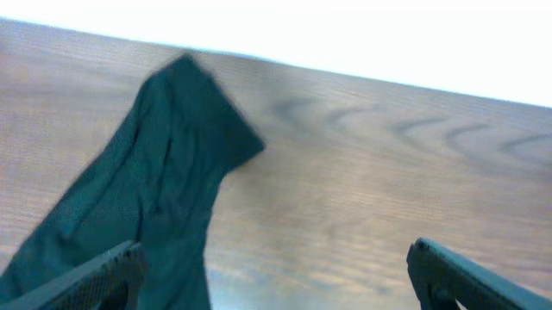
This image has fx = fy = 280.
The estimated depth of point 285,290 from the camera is 35.9 cm.
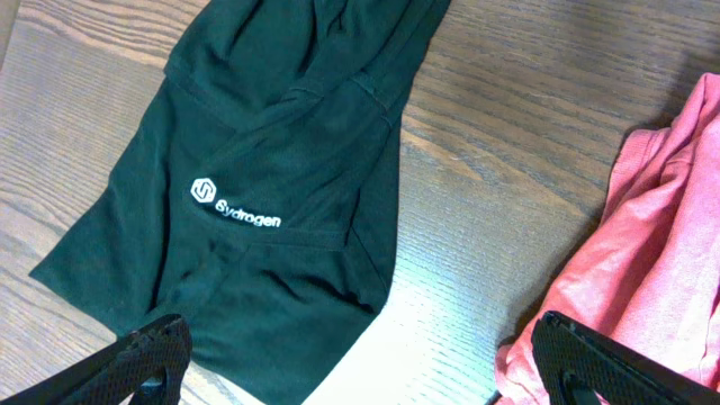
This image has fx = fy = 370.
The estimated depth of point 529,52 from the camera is 25.5 cm.
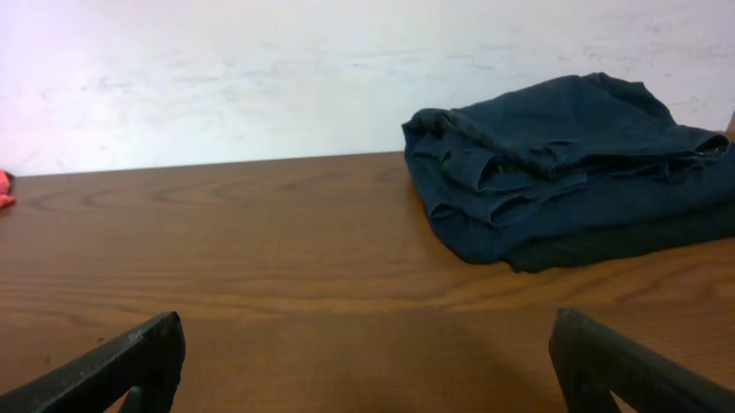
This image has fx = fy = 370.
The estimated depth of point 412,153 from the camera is 51.6 cm.
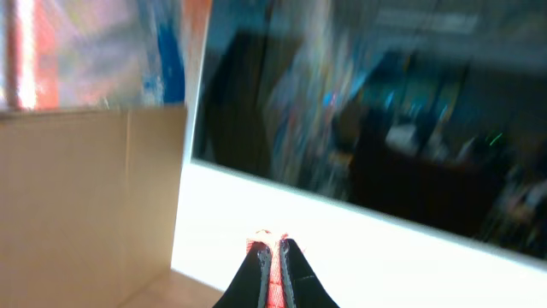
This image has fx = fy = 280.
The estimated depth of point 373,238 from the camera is 73.2 cm.
